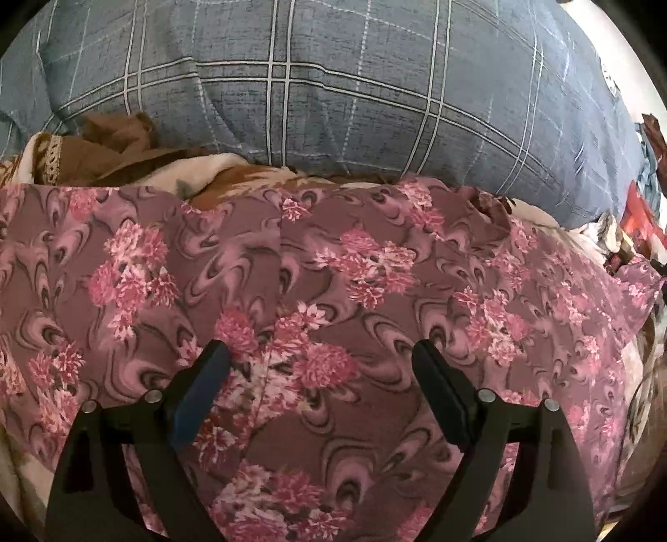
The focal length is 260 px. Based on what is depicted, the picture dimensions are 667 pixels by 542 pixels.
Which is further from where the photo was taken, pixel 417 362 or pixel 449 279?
pixel 449 279

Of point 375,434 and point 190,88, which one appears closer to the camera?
point 375,434

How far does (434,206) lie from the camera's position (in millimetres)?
182

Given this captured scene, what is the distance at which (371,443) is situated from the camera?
95mm

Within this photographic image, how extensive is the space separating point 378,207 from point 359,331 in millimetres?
93

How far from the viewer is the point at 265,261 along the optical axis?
0.14m

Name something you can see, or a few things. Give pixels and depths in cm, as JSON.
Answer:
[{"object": "brown-and-cream fleece blanket", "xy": [234, 175], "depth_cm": 20.9}, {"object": "big blue-grey plaid pillow", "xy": [333, 96], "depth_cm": 18.3}]

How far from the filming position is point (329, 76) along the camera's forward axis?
0.558 ft

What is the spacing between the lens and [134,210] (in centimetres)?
12.3

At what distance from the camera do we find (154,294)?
108 mm

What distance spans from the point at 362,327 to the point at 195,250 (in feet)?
0.35

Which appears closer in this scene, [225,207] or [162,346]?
[162,346]

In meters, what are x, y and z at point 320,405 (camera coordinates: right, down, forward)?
(-0.001, 0.059, 0.103)

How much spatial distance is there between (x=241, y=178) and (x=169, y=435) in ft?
0.68

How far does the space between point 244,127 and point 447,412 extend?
0.24 m

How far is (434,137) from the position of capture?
21.6 cm

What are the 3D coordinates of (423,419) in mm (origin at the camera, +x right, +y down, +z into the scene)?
(50, 72, 104)

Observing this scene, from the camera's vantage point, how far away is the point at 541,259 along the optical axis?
19.7 cm
